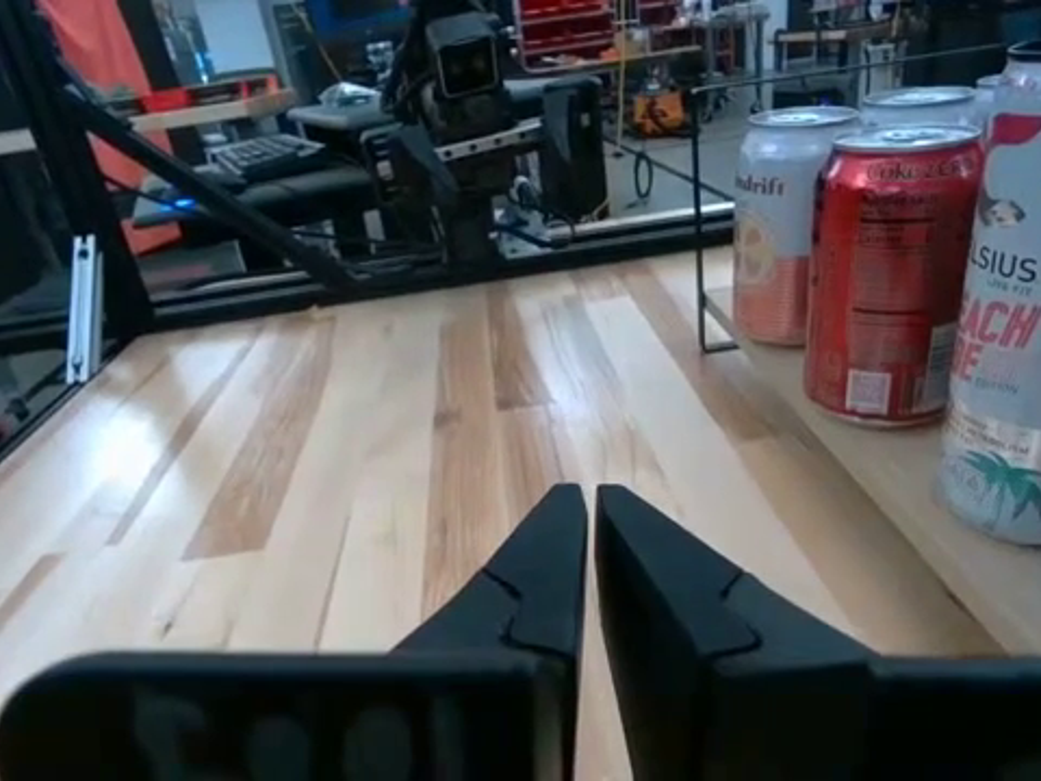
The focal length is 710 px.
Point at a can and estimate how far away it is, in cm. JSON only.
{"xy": [792, 133], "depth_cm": 35.1}
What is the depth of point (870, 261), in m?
0.282
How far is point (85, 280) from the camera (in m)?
0.670
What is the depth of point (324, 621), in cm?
32.1
